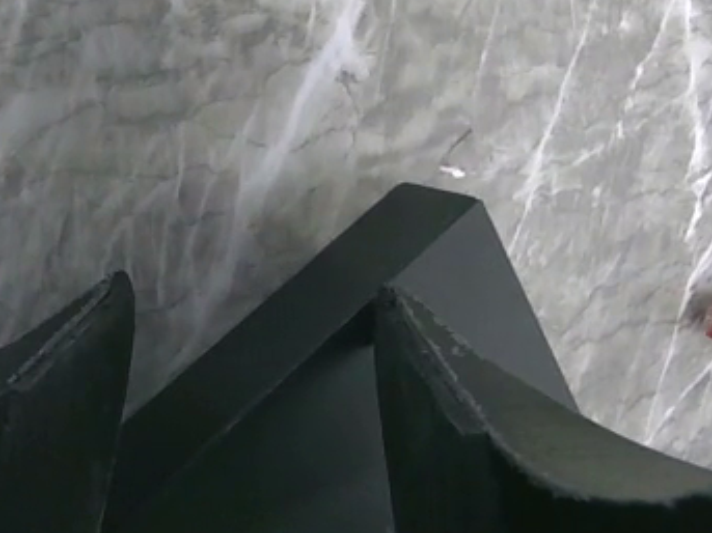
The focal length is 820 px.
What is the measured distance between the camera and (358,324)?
0.151 m

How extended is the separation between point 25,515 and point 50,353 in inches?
0.80

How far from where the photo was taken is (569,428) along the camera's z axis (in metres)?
0.087

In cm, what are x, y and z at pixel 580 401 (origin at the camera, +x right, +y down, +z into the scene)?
(6.2, 3.7, 23.5)

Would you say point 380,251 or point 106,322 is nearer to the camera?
point 106,322

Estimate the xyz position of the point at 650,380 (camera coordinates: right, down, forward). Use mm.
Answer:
(87, 33, 252)

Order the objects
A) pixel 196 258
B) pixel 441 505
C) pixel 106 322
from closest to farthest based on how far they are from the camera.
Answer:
pixel 441 505 → pixel 106 322 → pixel 196 258

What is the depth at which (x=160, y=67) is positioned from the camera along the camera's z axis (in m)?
0.145

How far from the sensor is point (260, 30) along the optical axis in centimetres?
15.5

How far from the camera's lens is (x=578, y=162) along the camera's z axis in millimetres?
214

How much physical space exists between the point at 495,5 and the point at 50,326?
0.126 metres

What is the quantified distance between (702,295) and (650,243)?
0.109 ft

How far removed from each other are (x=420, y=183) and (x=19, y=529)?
0.394ft

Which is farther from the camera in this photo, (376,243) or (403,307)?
(376,243)

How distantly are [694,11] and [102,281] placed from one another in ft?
0.584

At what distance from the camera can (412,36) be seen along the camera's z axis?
0.176 metres

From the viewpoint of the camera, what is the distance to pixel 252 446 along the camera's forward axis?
14.1 cm

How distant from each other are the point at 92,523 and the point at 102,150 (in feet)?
0.208

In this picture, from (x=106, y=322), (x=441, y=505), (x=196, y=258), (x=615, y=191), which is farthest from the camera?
(x=615, y=191)

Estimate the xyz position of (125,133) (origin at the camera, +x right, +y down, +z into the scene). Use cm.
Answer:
(-4.2, -2.4, 14.4)

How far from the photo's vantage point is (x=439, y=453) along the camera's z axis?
0.298ft

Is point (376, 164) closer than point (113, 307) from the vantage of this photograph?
No

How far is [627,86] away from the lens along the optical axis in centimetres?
21.9
